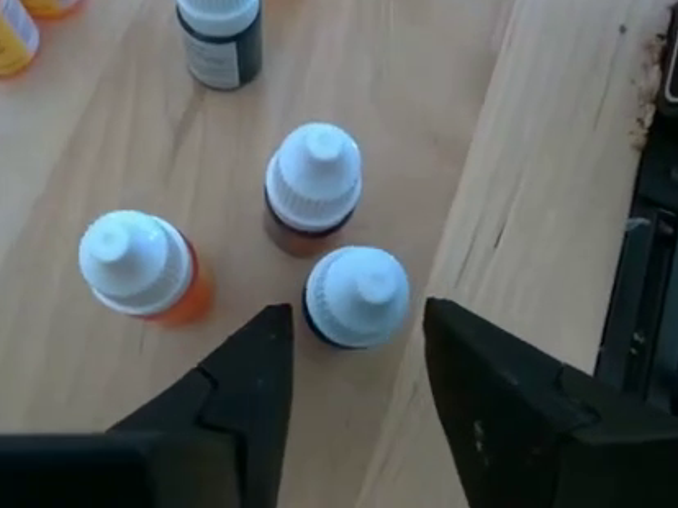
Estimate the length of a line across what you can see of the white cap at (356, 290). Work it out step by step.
Real size ≈ 1.8 cm
Edge pixels: (356, 246), (356, 348)
Size in pixels = 348 - 246 = 102 px
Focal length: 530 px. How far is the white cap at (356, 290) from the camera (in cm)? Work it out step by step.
Distance = focal length * real size / size in pixels = 530 * 1.8 / 102 = 9.4 cm
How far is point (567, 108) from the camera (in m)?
0.145
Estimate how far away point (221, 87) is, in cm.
13.6
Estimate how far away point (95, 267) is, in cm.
8.2
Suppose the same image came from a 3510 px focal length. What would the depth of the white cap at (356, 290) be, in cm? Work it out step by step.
Distance = focal length * real size / size in pixels = 3510 * 1.8 / 102 = 61.9 cm
